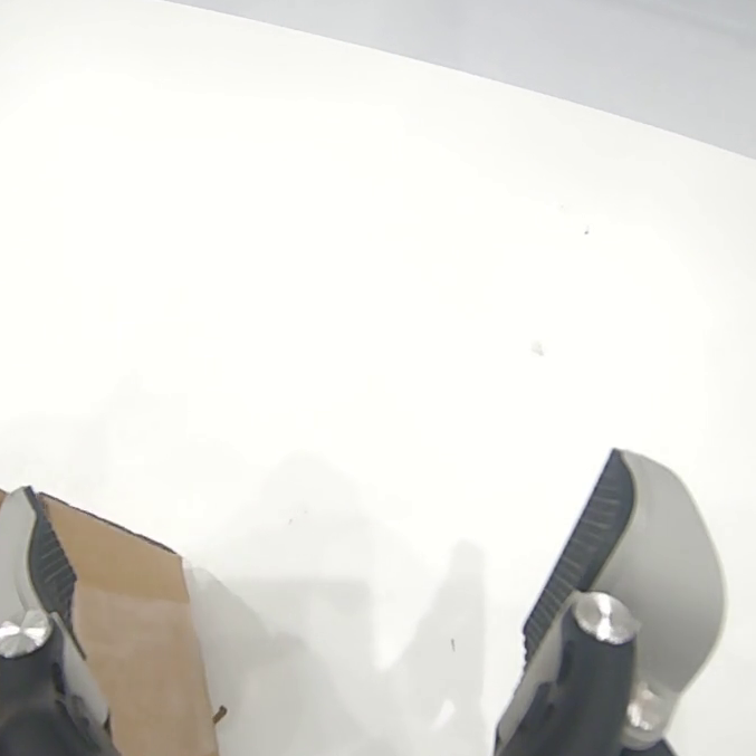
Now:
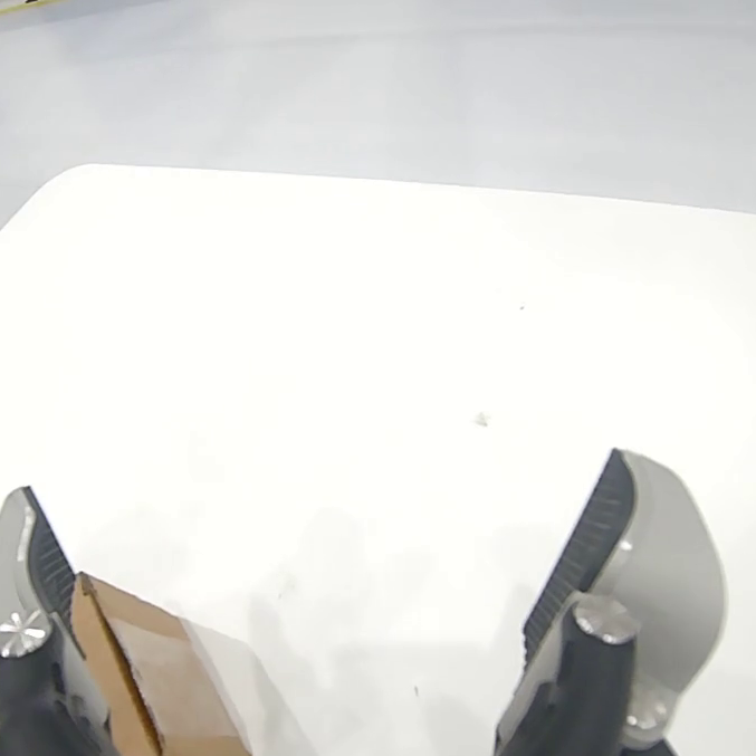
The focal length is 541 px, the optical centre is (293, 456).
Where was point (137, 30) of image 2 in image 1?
out of view
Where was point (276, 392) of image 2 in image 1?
[293, 284]
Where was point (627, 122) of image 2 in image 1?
[611, 98]
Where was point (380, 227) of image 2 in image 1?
[425, 116]
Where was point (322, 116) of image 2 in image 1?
[307, 22]
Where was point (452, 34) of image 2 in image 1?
out of view
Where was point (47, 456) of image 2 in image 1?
out of view
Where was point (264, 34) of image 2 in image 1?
out of view
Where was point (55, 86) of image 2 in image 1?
out of view
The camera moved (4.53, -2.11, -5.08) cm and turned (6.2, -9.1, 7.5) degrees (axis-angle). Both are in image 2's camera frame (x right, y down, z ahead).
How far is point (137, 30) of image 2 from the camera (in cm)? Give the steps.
Same point in image 1: out of view, so can't triangulate
Depth by eye: about 269.4 cm
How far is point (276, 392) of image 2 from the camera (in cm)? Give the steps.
Same point in image 1: (293, 284)
Lens distortion: small
With the camera's turn undone = (293, 284) rotated by (-6.2, 9.1, -7.5) degrees = (360, 341)
Disparity in x = 360 - 276 = 84 px
Pixels from centre = 360 - 293 = 67 px
Depth = (focal length * move right - pixels from centre * move ahead) / disparity = (541 * 4.53 - 67 * (-5.08)) / 84 = (2450.73 - (-340.36)) / 84 = 2791.09 / 84 = 33.2 cm
